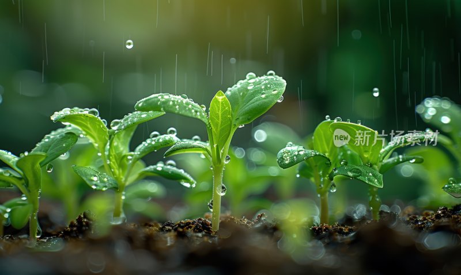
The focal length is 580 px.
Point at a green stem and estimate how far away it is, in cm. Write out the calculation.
Location: (216, 195)
Endpoints: (215, 230), (218, 164)
Size in pixels = √((218 − 215)² + (230 − 164)²) = 66 px
Physical size ≈ 2.5 cm
Depth = focal length × physical size / size in pixels = 580 × 2.5 / 66 = 22.0 cm
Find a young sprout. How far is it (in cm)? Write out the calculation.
Location: (219, 121)
Endpoints: (165, 156), (272, 71)
Size in pixels = √((272 − 165)² + (156 − 71)²) = 137 px
Physical size ≈ 5.0 cm
Depth = focal length × physical size / size in pixels = 580 × 5.0 / 137 = 21.2 cm
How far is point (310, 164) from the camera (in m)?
0.238
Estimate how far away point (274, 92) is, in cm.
21.1
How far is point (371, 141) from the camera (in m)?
0.220
